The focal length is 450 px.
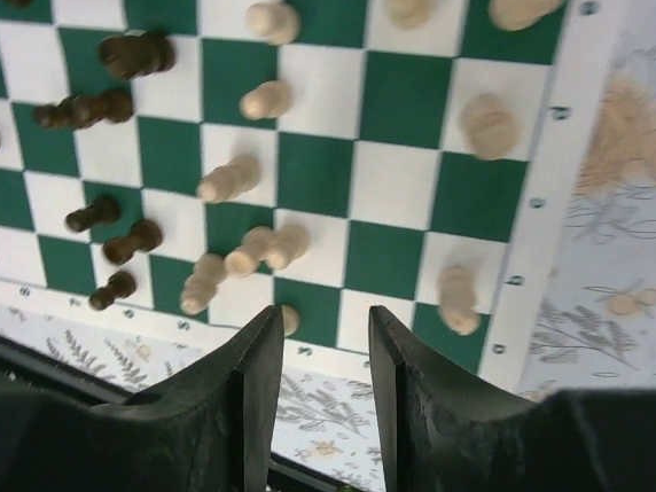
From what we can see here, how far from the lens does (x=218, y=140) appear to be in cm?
21.6

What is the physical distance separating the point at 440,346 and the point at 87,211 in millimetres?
193

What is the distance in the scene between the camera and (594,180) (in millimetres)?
186

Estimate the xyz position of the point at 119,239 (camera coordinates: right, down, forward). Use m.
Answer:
(-0.102, -0.003, 0.220)

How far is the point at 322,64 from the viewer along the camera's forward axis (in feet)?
0.64

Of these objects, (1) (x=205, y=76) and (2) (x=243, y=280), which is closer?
(1) (x=205, y=76)

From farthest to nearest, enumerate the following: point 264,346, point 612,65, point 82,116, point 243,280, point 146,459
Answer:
point 243,280, point 82,116, point 612,65, point 264,346, point 146,459

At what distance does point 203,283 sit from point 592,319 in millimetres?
183

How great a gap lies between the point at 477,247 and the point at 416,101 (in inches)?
2.78

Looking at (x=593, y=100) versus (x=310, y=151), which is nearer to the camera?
(x=593, y=100)

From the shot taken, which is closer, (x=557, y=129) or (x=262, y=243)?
(x=557, y=129)

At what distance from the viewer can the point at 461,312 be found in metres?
0.18

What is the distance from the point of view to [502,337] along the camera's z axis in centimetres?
21.9

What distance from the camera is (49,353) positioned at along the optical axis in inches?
11.80

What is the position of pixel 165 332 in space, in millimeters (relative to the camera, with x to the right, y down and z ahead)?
(-97, 52, 267)

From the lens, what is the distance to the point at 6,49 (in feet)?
0.74

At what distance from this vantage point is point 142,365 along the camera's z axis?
283 millimetres

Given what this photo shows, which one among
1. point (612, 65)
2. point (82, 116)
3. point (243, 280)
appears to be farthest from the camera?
point (243, 280)

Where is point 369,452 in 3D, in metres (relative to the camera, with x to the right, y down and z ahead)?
(0.025, 0.124, 0.266)

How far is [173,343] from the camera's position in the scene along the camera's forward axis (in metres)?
0.27

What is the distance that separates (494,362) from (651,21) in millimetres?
157

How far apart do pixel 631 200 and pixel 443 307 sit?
0.295ft

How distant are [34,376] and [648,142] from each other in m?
0.39
